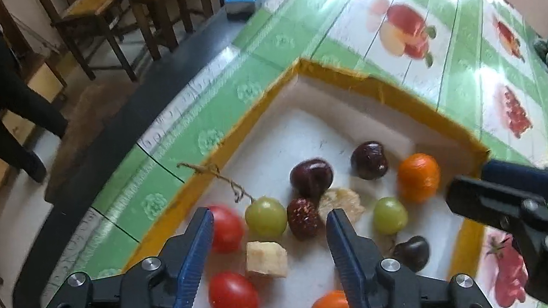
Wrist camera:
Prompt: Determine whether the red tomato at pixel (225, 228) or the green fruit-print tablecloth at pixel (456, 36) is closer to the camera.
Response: The red tomato sits closer.

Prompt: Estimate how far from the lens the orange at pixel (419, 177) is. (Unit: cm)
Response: Its depth is about 16.7cm.

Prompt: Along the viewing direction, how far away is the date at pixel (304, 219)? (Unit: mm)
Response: 165mm.

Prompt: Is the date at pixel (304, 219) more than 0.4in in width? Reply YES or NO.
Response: YES

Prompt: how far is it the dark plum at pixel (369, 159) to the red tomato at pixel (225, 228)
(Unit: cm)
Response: Looks like 11.1cm.

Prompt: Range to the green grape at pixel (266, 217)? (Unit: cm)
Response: Depth: 16.2cm.

